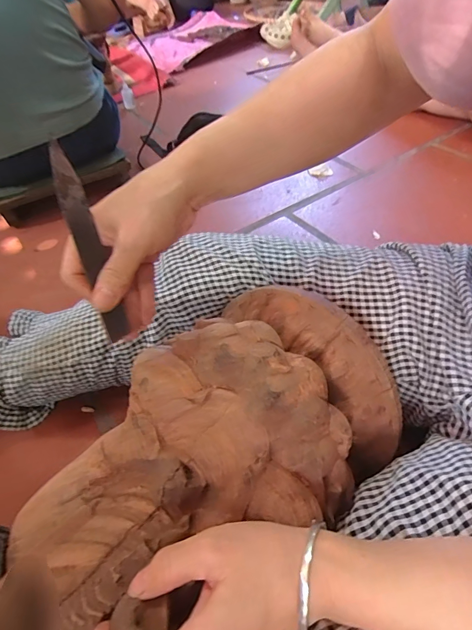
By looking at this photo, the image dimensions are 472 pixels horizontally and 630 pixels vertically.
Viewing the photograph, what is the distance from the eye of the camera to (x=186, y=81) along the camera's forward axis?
137.7cm

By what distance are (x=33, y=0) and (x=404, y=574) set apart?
2.823 feet

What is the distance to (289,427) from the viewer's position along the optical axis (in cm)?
27.2

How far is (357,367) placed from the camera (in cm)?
32.6

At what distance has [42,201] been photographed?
791 millimetres

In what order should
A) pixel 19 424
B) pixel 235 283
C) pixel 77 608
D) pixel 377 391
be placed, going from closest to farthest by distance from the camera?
1. pixel 77 608
2. pixel 377 391
3. pixel 235 283
4. pixel 19 424

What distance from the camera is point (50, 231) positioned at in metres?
0.787

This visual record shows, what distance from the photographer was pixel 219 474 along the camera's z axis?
0.278m

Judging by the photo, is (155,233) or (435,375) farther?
(435,375)

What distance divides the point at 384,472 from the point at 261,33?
1914mm

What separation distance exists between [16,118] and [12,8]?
15.8 centimetres

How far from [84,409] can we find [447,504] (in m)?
0.437

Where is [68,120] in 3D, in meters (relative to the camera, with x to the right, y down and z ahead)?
(-0.321, -0.371, 0.725)

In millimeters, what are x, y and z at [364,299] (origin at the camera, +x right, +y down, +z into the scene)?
(130, -16, 383)

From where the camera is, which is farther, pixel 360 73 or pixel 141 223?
pixel 360 73

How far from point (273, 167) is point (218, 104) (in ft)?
4.190

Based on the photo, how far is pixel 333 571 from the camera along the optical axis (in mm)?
210

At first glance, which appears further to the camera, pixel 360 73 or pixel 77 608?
pixel 360 73

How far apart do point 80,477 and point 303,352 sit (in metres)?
0.212

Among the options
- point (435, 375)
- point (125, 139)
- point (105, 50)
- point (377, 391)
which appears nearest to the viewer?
point (377, 391)

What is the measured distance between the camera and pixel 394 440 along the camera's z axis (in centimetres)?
33.4

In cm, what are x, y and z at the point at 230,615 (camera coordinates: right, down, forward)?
(-0.3, 15.6, 19.7)

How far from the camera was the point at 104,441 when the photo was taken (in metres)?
0.328
